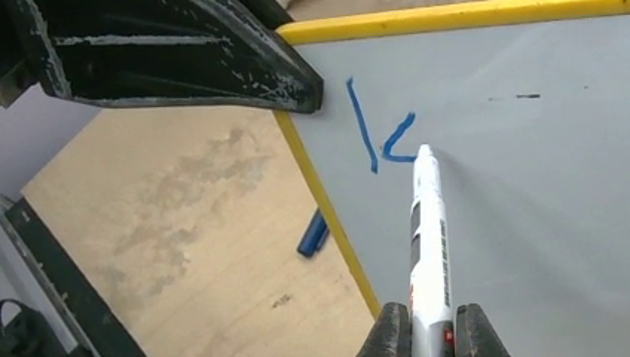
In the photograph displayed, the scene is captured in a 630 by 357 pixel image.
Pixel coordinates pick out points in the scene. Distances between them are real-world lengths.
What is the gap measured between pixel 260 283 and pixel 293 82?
0.265m

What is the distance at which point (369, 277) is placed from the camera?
27.4 centimetres

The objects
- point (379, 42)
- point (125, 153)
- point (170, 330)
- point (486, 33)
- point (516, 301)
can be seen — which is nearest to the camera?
point (486, 33)

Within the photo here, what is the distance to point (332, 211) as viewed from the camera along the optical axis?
10.17 inches

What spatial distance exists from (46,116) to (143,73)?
1.679 ft

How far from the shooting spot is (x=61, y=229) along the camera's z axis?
61.0 centimetres

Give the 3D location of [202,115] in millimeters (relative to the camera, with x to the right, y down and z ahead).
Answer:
(-95, -54, 606)

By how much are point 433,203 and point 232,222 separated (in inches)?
13.62

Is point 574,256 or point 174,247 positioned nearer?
point 574,256

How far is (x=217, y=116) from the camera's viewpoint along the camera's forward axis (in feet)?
1.946

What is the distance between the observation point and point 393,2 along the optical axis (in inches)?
22.35

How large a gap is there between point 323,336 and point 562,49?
0.280 metres

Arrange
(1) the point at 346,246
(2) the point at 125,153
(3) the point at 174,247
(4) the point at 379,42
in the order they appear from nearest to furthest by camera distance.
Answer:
1. (4) the point at 379,42
2. (1) the point at 346,246
3. (3) the point at 174,247
4. (2) the point at 125,153

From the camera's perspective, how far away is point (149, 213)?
56.4 centimetres

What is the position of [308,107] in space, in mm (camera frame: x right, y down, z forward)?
(-1, -23, 224)

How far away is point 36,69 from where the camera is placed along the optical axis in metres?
0.226

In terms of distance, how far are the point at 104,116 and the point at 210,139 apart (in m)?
0.152

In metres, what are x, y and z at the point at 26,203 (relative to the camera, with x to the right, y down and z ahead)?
(-0.267, 0.026, 0.670)

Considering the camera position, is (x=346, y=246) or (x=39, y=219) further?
(x=39, y=219)

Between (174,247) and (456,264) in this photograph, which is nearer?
(456,264)

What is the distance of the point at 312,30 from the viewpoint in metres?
0.211

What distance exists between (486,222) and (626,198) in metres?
0.051

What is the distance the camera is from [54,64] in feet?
0.729
